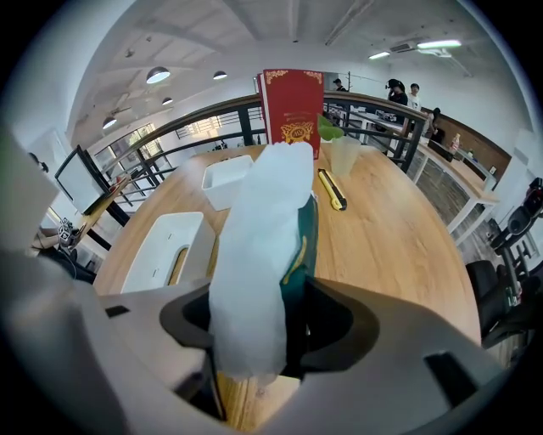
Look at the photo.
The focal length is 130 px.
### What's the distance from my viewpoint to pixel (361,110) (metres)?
1.659

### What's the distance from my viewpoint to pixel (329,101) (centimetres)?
55.2

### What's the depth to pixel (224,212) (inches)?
11.3

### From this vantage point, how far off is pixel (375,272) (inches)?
6.3

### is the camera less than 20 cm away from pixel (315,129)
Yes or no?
no

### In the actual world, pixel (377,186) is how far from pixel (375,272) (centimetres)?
25.0

